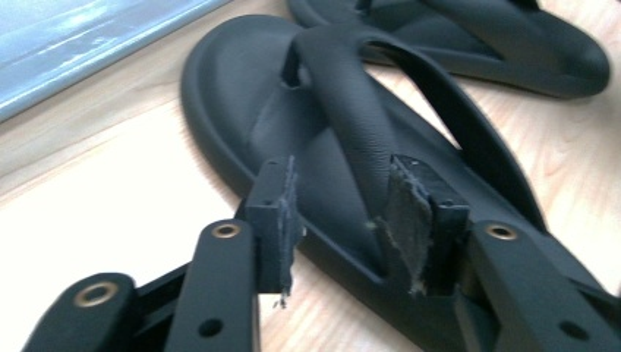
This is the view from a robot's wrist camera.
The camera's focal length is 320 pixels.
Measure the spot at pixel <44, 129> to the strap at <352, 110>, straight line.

Somewhere around 15.4 cm.

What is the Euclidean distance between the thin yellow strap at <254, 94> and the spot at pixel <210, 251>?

There isn't a thin yellow strap in this view.

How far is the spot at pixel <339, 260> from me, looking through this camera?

Approximately 13.9 cm.

